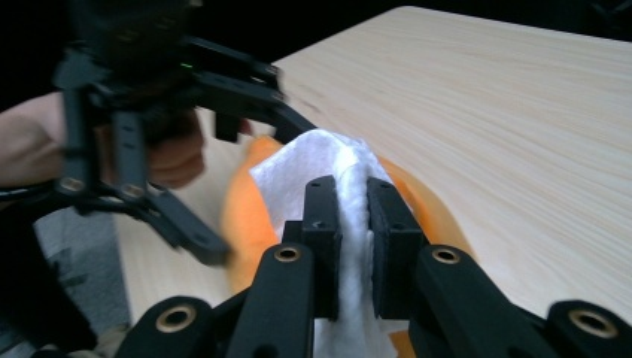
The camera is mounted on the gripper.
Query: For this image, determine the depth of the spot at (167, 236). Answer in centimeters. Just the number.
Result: 13.8
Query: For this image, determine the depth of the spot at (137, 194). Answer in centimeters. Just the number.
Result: 13.6
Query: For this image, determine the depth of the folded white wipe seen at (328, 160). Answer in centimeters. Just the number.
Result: 12.3
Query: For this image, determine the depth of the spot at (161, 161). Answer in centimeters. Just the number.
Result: 18.8
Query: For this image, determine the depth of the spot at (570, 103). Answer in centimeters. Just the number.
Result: 32.4
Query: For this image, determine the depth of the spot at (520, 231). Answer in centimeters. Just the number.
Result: 23.4
